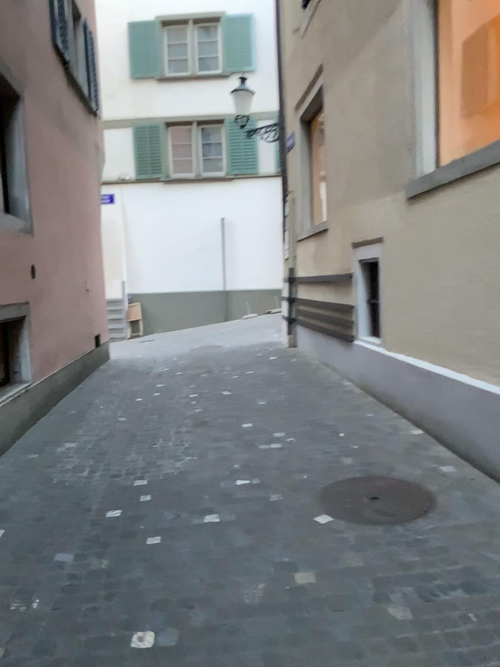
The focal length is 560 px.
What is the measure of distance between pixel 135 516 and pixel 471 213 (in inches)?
116

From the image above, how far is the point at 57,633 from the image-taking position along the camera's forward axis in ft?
7.50

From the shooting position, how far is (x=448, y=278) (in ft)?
13.8

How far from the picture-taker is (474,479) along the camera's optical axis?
3535mm

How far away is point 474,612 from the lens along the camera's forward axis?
2.25 m

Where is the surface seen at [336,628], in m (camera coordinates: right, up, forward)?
(0.35, -1.20, 2.21)

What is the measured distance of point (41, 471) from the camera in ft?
13.4

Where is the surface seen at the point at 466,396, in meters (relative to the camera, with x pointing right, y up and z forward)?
(1.53, -0.49, 3.91)

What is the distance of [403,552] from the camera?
272cm

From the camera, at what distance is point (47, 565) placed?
110 inches

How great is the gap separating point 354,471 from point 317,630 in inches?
66.0

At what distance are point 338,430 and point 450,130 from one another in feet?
8.60

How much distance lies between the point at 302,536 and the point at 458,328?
2.02m

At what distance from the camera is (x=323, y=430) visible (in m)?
4.81

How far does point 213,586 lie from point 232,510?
780 mm

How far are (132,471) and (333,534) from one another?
5.60ft

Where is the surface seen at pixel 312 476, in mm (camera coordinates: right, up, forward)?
(431, -1021, 3764)

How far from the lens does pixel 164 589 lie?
8.38 feet
